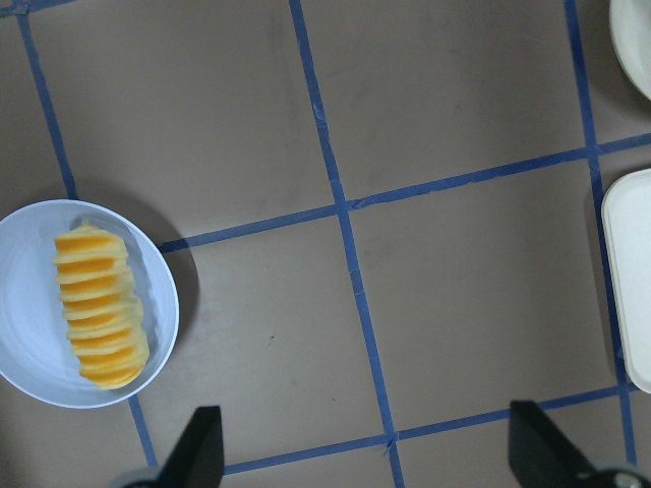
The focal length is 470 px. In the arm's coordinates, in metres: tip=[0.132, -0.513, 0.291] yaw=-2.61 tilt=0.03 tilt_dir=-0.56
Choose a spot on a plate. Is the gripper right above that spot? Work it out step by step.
Plate: at (39, 363)
Where the gripper would land: (344, 276)
Offset right in the image ~ -0.304 m
Offset up in the image ~ -0.080 m
Image right, in the arm's axes = (cos(yaw), sin(yaw)) = (cos(-2.61), sin(-2.61)) = (-0.862, -0.507)
Image up, in the arm's axes = (-sin(yaw), cos(yaw)) = (0.507, -0.862)
Move = offset right * image right + offset up * image up = -0.304 * (-0.862, -0.507) + (-0.080) * (0.507, -0.862) = (0.221, 0.223) m
Goal = tip + move = (0.132, -0.513) + (0.221, 0.223) = (0.353, -0.290) m
Length of the move = sqrt(0.221**2 + 0.223**2) = 0.314 m
Lined up (within 0.02 m)? 0.314 >= 0.02, so no
